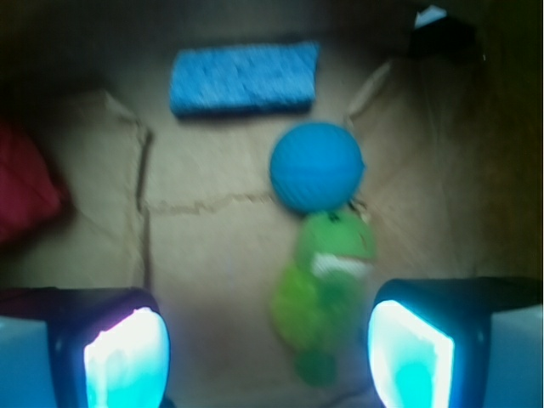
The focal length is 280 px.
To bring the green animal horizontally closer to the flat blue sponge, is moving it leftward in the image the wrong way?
No.
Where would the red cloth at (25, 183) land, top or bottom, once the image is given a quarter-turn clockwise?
Top.
